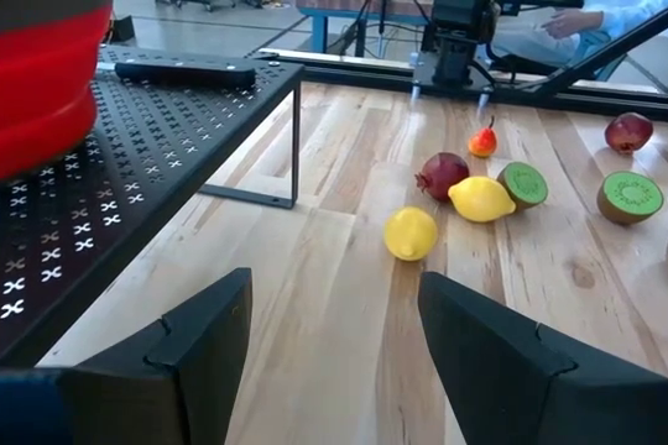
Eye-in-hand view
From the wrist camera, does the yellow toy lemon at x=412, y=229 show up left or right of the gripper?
right
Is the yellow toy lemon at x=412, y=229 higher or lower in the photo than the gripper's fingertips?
higher
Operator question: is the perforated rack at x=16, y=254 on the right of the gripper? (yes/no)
no
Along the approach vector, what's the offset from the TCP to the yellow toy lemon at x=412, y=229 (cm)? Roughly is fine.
21
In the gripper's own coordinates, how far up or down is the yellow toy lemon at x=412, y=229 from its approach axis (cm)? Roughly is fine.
6 down
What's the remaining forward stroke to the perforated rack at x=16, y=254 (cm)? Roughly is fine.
4
